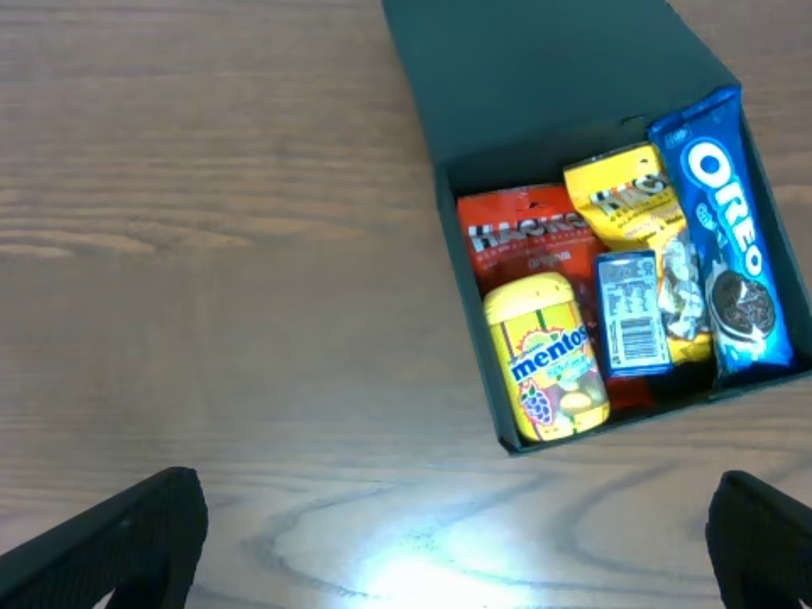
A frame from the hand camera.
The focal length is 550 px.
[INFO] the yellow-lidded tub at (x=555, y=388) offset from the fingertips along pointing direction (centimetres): 18
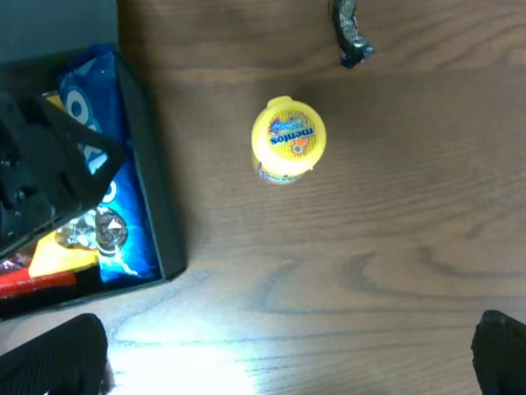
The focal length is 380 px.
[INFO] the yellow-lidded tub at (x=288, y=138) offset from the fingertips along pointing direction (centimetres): 20
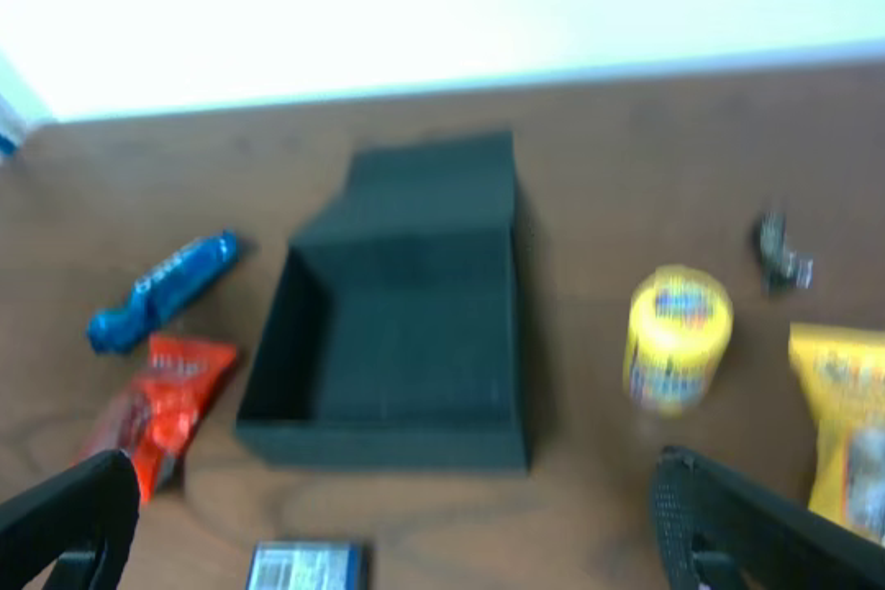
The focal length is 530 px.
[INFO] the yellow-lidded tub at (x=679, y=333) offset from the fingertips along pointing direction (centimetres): 20
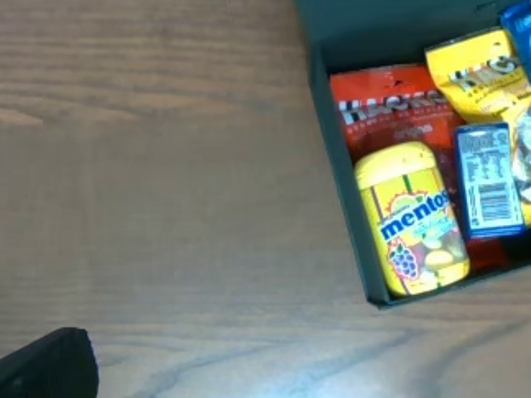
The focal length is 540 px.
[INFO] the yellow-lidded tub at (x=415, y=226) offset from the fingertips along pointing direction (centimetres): 21
